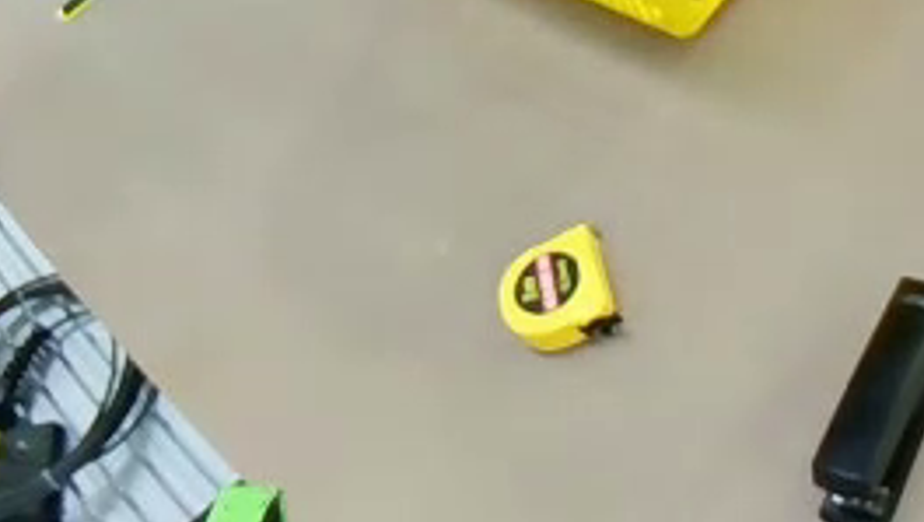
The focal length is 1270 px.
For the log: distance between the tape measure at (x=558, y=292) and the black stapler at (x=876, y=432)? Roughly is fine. 0.19 m
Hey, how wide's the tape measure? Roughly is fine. 0.06 m
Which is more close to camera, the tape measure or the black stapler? the black stapler
